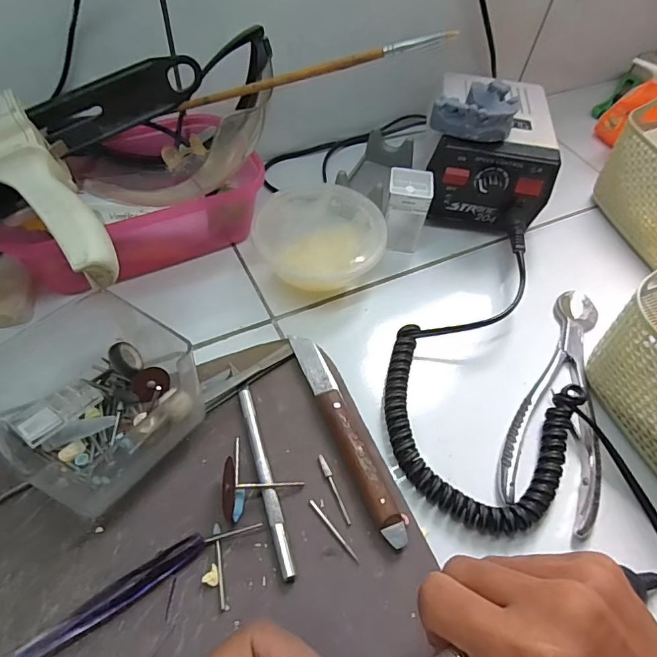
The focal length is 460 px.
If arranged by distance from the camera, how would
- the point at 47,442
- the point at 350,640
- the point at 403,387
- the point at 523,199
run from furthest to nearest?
the point at 523,199, the point at 403,387, the point at 47,442, the point at 350,640

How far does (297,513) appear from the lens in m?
0.268

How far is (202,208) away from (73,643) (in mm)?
284

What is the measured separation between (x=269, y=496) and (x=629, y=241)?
39.6 cm

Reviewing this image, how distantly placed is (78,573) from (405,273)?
1.004 ft

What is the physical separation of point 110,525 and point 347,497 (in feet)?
0.446

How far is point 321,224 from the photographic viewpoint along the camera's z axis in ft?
1.284

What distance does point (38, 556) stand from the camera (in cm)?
24.5

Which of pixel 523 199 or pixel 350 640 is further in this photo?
pixel 523 199

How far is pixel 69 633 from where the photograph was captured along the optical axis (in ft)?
0.734

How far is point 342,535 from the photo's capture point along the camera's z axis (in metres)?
0.264

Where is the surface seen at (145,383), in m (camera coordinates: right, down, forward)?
(-0.112, 0.034, 0.281)

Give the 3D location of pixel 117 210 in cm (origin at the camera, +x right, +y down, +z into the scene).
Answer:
(-15.2, -8.5, 33.1)

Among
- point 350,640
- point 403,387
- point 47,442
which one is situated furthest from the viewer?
point 403,387

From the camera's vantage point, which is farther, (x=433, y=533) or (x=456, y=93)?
(x=456, y=93)

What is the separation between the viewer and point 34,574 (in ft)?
0.789

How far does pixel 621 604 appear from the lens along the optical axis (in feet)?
0.573

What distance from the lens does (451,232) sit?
16.38 inches

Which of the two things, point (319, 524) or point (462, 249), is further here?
point (462, 249)

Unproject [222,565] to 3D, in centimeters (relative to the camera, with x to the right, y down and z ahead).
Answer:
(-5.8, 12.9, 25.0)

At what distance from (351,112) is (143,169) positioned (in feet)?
0.827

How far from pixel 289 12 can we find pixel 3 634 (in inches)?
23.07

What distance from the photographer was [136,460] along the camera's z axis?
0.855ft
